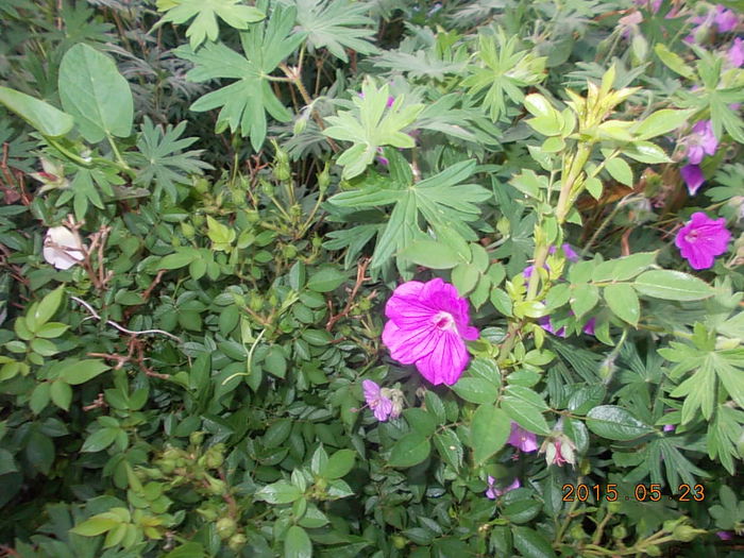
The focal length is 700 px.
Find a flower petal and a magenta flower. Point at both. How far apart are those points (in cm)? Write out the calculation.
Flower petal: at (444, 360), depth ≈ 25.4 cm
Magenta flower: at (429, 330), depth ≈ 26.1 cm
Offset in the image plane ≈ 1.2 cm
Depth offset = 26.1 − 25.4 = 0.7 cm
Distance = √(offset in the image plane² + depth offset²) = √(1.2² + 0.7²) = 1.4 cm
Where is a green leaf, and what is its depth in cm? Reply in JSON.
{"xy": [248, 73], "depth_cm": 27.1}
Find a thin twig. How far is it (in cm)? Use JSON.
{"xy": [122, 327], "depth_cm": 29.6}
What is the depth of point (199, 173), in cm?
31.9
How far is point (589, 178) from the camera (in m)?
0.224
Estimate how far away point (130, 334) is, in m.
0.298
